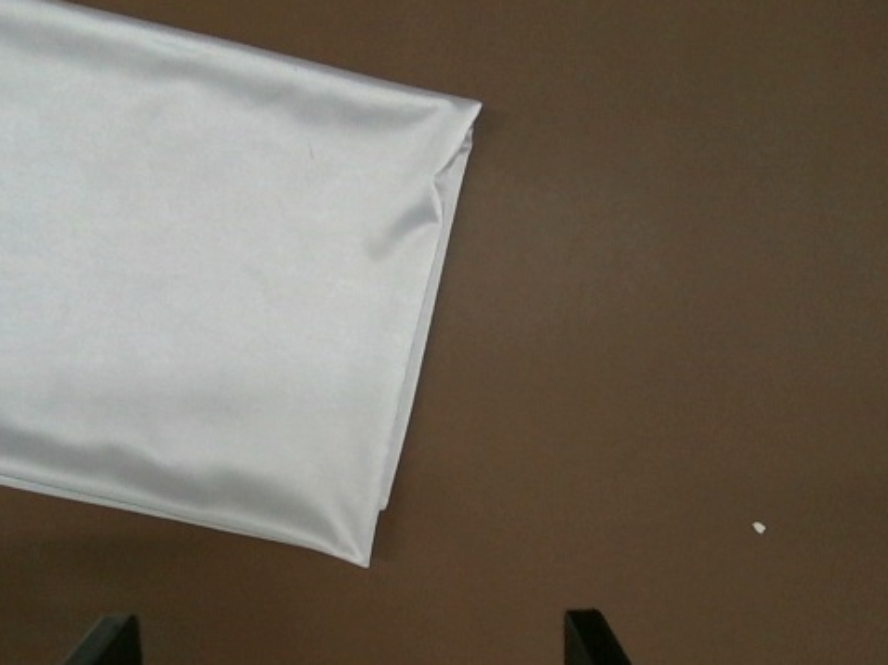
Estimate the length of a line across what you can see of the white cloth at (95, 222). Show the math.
Actual size ≈ 35.0 cm
Opposite edges: (35, 489), (141, 24)
Apparent size = √((141 - 35)² + (489 - 24)²) = 477 px
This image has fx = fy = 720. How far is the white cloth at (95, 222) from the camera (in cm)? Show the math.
Distance from the camera = focal length · actual size / apparent size = 720 · 35.0 / 477 = 52.8 cm
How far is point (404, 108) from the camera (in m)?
0.523
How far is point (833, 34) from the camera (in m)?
0.545
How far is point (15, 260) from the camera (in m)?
0.524
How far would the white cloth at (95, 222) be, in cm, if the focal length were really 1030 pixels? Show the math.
Distance from the camera = focal length · actual size / apparent size = 1030 · 35.0 / 477 = 75.6 cm
